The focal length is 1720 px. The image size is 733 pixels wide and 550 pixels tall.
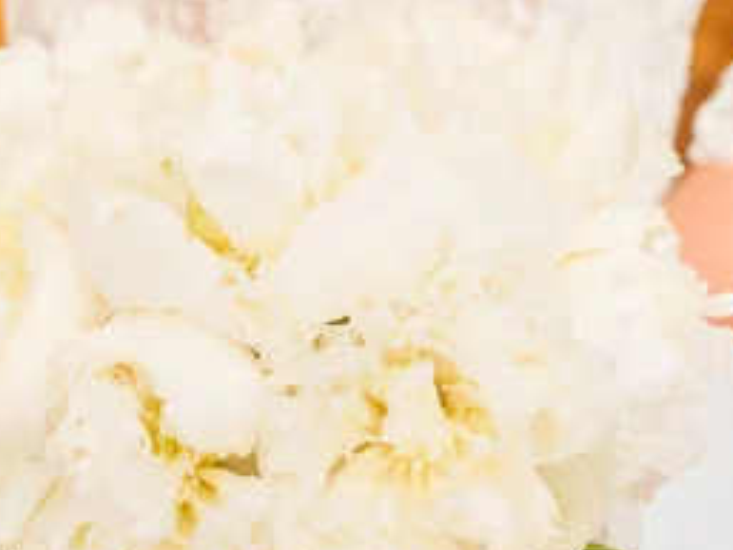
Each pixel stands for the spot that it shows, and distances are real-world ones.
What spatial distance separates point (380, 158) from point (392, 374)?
8 cm

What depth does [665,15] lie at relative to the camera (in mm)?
1035

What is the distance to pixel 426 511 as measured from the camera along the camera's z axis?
61cm

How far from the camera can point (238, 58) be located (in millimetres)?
671

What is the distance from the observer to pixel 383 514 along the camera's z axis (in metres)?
0.61

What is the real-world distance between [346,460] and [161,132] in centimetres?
14

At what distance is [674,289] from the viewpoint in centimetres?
65

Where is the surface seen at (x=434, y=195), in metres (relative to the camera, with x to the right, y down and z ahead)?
(0.02, -0.03, 0.61)

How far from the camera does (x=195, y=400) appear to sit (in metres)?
0.59

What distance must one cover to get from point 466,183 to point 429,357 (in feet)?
0.21

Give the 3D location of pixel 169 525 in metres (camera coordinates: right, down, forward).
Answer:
(-0.07, 0.09, 0.60)

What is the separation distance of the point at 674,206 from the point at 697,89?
3.23 ft

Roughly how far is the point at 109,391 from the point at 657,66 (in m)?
0.54

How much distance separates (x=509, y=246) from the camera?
618mm

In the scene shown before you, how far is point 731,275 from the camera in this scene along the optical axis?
934 mm

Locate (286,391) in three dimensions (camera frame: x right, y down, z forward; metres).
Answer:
(-0.03, 0.04, 0.61)

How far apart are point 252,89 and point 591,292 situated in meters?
0.15
